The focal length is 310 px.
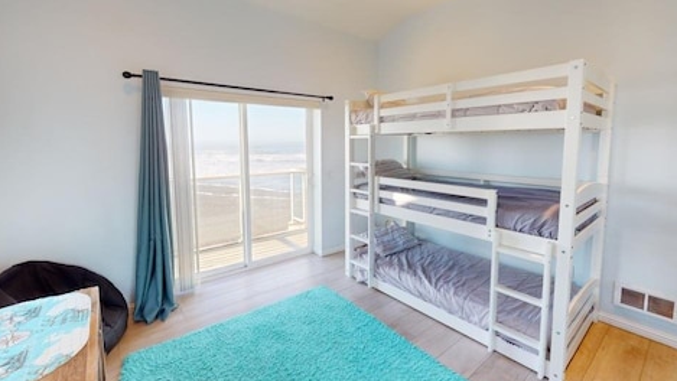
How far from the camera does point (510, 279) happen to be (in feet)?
8.75

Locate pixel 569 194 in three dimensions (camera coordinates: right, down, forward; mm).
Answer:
(1299, 11, 1721)

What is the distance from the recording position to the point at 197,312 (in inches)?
105

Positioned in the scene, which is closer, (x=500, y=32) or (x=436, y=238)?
(x=500, y=32)

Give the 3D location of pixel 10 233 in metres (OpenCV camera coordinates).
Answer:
(-2.21, 0.27, 2.15)

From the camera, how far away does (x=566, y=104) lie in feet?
5.40

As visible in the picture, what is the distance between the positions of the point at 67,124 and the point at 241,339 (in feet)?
6.56

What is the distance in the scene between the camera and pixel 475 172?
122 inches

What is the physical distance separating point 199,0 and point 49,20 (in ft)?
3.52

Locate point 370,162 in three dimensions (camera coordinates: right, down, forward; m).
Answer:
(0.30, -0.28, 2.84)

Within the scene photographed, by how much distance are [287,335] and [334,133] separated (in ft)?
7.34

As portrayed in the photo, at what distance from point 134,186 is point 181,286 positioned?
0.98 meters

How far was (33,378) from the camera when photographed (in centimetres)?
96

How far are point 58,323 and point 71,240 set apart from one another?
152 centimetres

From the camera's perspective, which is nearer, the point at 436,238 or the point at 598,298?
the point at 598,298

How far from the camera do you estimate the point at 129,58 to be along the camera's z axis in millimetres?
2373

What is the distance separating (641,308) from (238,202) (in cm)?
352

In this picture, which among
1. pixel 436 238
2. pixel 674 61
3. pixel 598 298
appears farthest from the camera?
pixel 436 238

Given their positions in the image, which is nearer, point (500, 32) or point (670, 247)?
point (670, 247)

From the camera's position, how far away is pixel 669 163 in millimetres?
2051

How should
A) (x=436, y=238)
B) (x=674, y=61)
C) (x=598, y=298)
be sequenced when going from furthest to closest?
(x=436, y=238)
(x=598, y=298)
(x=674, y=61)

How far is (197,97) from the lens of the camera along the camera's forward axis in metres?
2.70

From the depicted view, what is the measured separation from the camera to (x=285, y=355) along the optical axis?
6.99 ft
